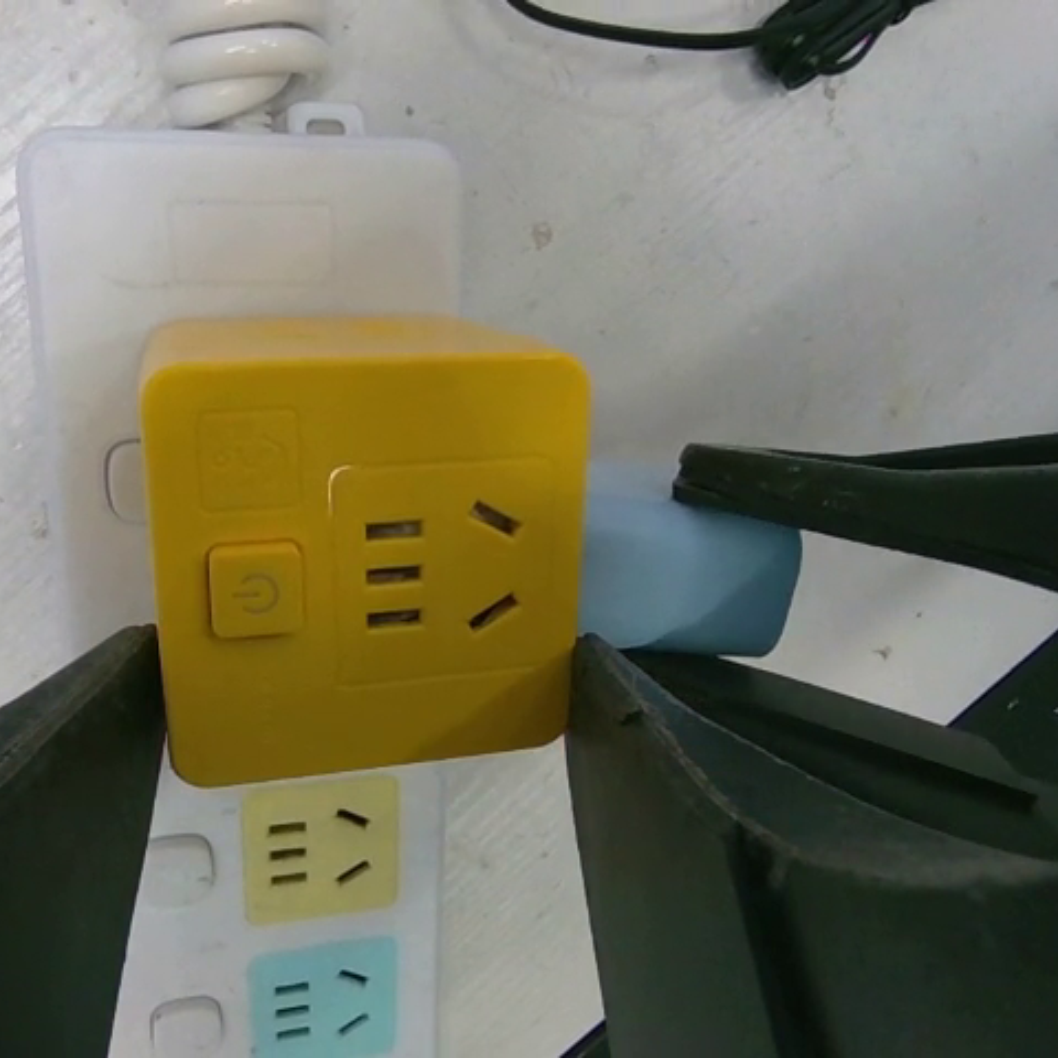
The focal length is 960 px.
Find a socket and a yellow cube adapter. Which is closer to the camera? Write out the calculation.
Socket: at (320, 827), depth ≈ 20.5 cm
Yellow cube adapter: at (364, 446), depth ≈ 12.3 cm
Compare the depths: 12.3 < 20.5
Closer to the camera: yellow cube adapter
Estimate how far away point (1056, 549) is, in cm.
11.1
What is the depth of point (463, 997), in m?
0.268
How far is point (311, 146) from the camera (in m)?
0.166
